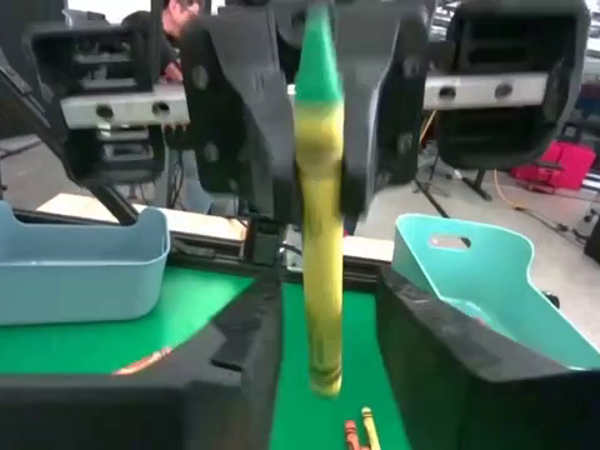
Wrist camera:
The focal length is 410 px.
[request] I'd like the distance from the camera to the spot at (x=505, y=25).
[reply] 141 mm
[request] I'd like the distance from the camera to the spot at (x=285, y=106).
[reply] 90 mm
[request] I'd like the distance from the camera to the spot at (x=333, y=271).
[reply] 82 mm
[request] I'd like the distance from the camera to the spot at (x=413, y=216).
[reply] 526 mm
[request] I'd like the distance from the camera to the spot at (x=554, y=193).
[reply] 4569 mm
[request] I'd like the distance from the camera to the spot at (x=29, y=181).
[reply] 2670 mm
